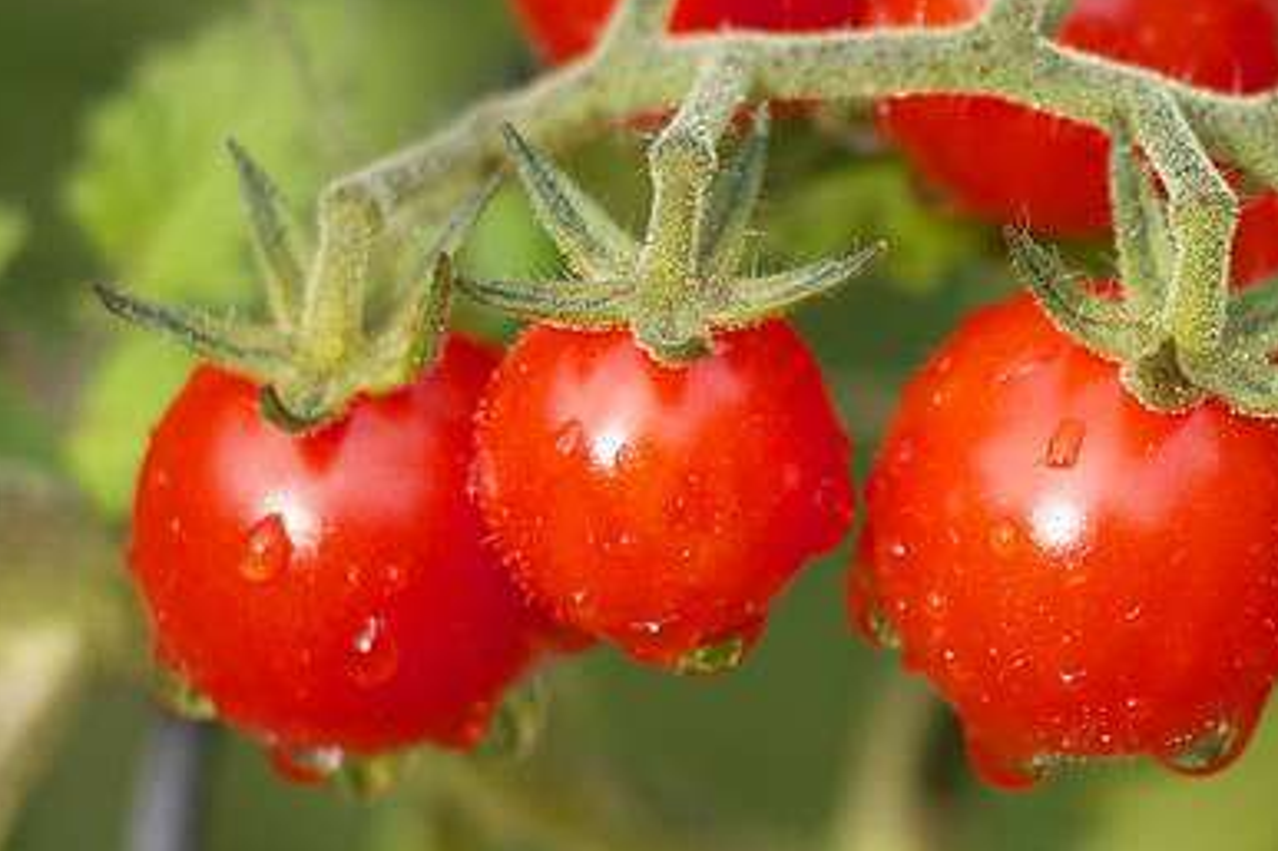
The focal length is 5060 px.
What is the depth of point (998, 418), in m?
0.267
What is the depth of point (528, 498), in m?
0.266
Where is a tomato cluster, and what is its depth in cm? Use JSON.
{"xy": [981, 445], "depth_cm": 26.7}
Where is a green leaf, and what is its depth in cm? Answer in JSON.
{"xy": [190, 173], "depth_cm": 31.5}
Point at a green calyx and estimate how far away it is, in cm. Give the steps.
Pixel: (673, 240)
Endpoints: (461, 289), (879, 250)
Apparent span = √((879 − 461)² + (289 − 250)²) = 420 px
Actual span ≈ 2.2 cm
Depth = focal length × actual span ÷ apparent span = 5060 × 2.2 ÷ 420 = 26.5 cm
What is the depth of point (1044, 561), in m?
0.264
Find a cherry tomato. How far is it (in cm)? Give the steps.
Pixel: (1087, 554)
Endpoints: (892, 428), (1276, 677)
Apparent span = √((1276 − 892)² + (677 − 428)²) = 458 px
Actual span ≈ 2.4 cm
Depth = focal length × actual span ÷ apparent span = 5060 × 2.4 ÷ 458 = 26.5 cm
